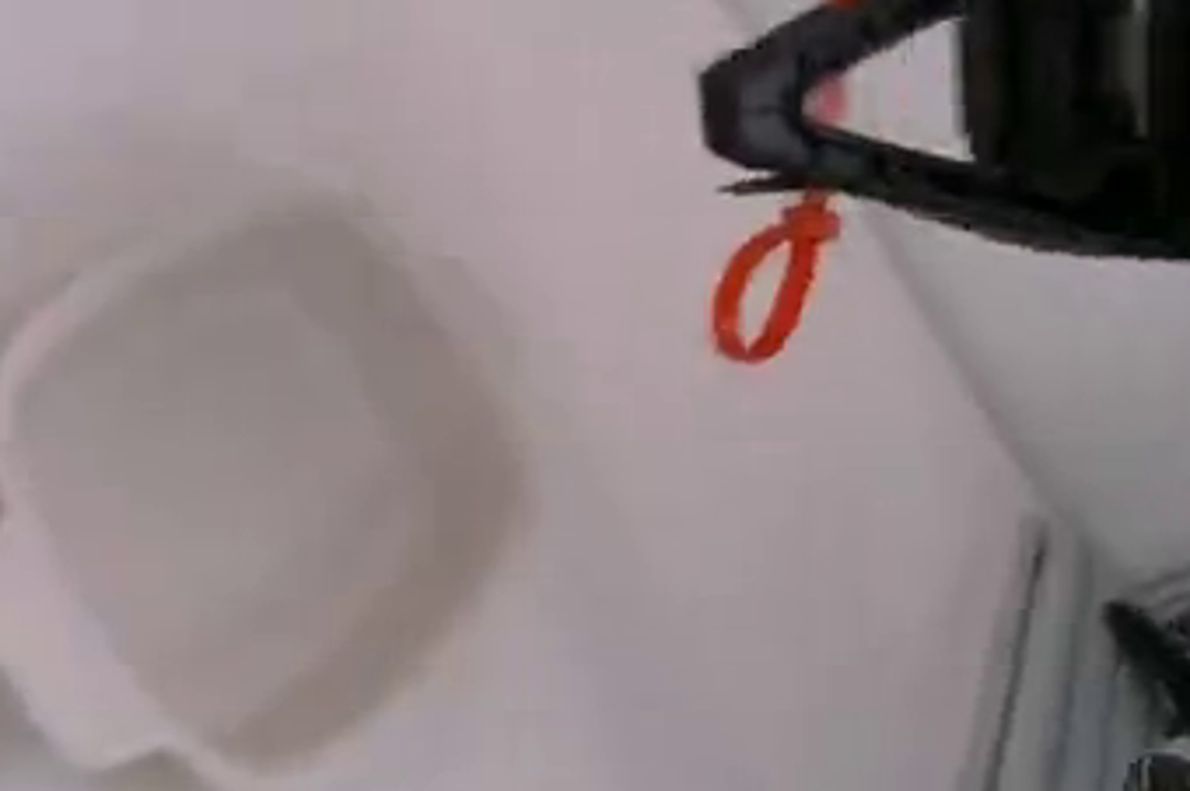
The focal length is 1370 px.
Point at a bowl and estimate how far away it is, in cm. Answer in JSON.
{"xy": [243, 488], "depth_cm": 41.9}
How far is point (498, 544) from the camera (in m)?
0.444
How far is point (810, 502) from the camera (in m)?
0.693
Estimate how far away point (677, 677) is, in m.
0.546
